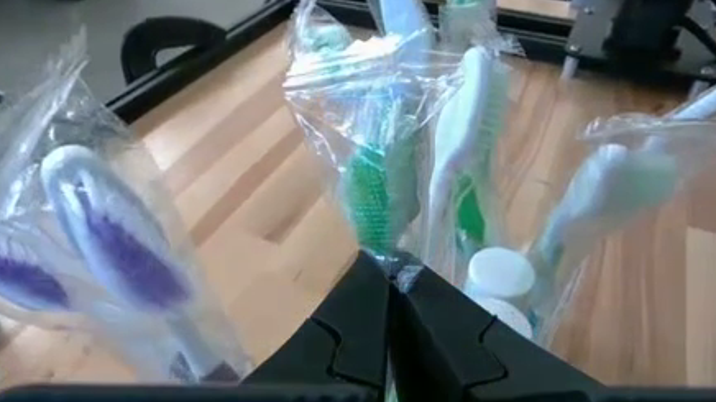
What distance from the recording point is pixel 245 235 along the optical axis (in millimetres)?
344

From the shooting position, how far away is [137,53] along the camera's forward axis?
498mm

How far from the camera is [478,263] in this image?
7.62 inches

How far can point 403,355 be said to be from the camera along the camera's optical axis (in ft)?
0.288

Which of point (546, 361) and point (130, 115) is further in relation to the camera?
point (130, 115)

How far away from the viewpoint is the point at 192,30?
0.502 meters

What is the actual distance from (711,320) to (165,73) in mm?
450

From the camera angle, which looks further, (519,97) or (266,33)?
(266,33)

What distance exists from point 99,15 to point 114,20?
140mm

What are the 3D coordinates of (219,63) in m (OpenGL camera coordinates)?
(-0.140, 0.139, -0.528)

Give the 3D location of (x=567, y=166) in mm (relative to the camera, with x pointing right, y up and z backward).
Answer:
(157, 26, -405)

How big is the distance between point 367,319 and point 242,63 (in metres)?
0.497

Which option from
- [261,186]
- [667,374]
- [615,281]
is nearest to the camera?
[667,374]

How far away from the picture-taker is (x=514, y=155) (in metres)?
0.415

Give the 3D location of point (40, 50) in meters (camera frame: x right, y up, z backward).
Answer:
(-1.577, 0.750, -2.539)

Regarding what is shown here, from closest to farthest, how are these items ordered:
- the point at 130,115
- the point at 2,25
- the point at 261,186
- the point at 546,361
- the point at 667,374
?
the point at 546,361, the point at 667,374, the point at 261,186, the point at 130,115, the point at 2,25

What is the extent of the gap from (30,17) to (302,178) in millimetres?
3221

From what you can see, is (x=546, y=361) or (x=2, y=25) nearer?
(x=546, y=361)

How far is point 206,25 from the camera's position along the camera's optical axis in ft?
1.656

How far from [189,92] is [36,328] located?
0.265 metres

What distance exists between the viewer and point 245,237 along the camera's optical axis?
1.123ft

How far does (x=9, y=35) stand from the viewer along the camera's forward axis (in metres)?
2.688

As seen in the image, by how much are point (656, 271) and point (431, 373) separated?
30.4 cm
